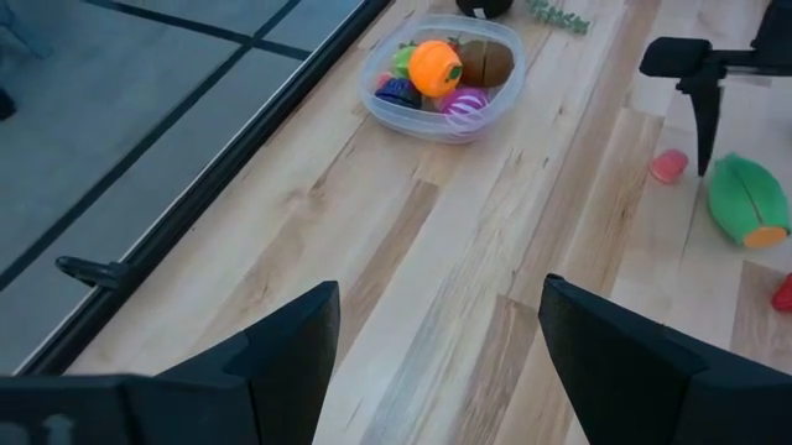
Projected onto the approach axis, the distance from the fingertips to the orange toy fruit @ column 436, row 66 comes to 0.34 meters.
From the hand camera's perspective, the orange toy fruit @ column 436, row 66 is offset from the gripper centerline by 0.07 meters up.
